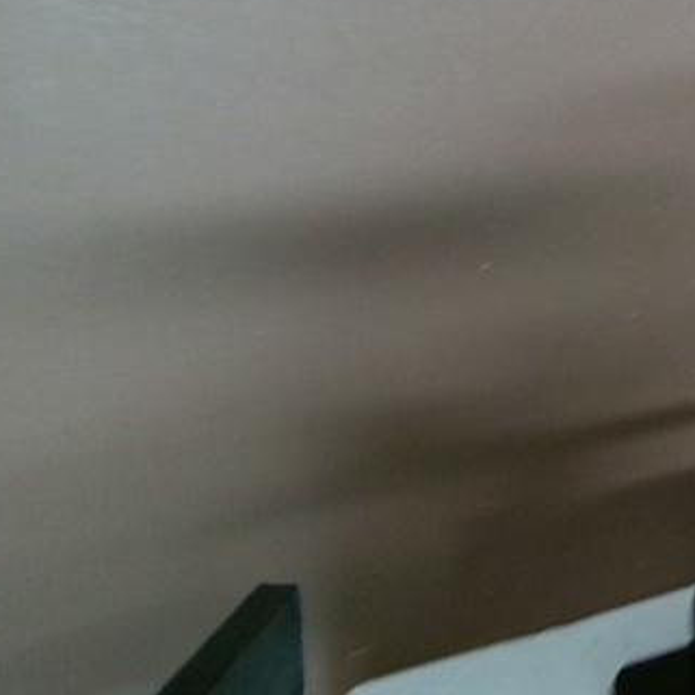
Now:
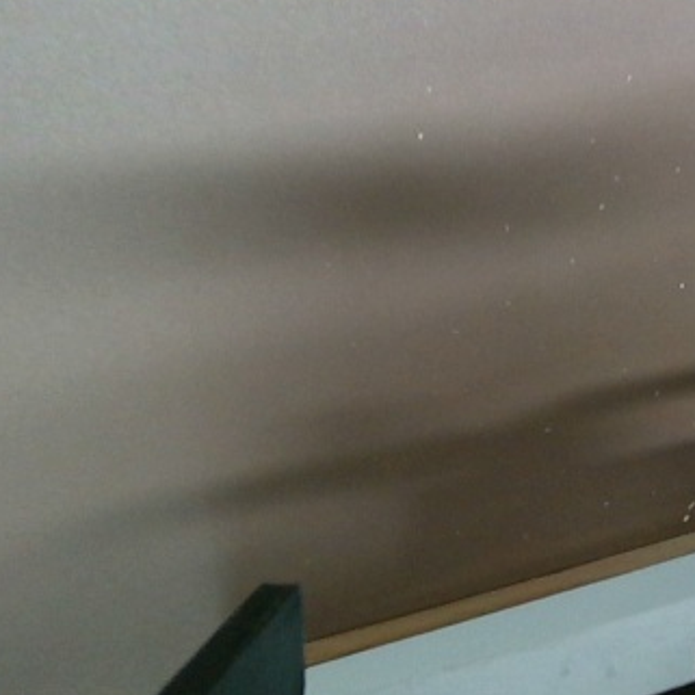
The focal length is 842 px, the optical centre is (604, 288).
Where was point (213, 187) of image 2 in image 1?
[328, 305]
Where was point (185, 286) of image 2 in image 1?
[305, 384]
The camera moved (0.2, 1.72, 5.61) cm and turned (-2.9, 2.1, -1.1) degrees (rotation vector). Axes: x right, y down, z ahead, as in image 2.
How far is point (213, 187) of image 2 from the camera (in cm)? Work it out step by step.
Same point in image 1: (328, 305)
Lens distortion: small
Corrected for the turn = (328, 305) rotated by (2.9, -2.1, 1.1) degrees = (293, 257)
Parallax in x = 293 - 213 = 80 px
Pixels from centre = 293 - 604 = -311 px
Depth = (focal length * move right - pixels from centre * move ahead) / parallax = (842 * 0.2 - (-311) * 5.61) / 80 = (168.4 - (-1744.71)) / 80 = 1913.11 / 80 = 23.9 cm
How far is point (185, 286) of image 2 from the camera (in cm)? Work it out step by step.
Same point in image 1: (305, 384)
Lens distortion: small
Corrected for the turn = (305, 384) rotated by (2.9, -2.1, 1.1) degrees = (270, 336)
Parallax in x = 270 - 185 = 85 px
Pixels from centre = 270 - 604 = -334 px
Depth = (focal length * move right - pixels from centre * move ahead) / parallax = (842 * 0.2 - (-334) * 5.61) / 85 = (168.4 - (-1873.74)) / 85 = 2042.14 / 85 = 24.0 cm
